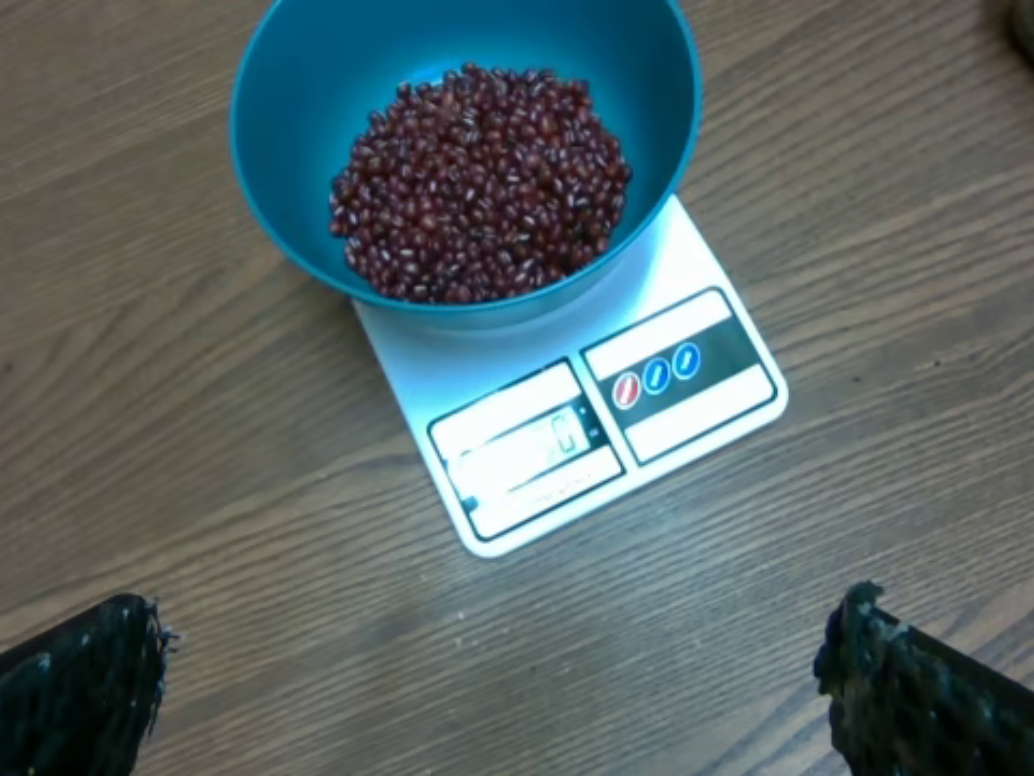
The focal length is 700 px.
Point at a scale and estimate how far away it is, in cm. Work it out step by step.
Pixel: (565, 406)
Opposite edges: (413, 437), (735, 291)
Apparent size = √((735 - 413)² + (437 - 291)²) = 354 px
Real size ≈ 15.2 cm
Depth = focal length × real size / apparent size = 700 × 15.2 / 354 = 30.1 cm
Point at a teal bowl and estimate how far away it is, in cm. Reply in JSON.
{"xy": [334, 52], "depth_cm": 28.8}
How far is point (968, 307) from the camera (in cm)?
31.4
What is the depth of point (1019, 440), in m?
0.296
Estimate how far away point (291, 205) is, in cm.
27.1
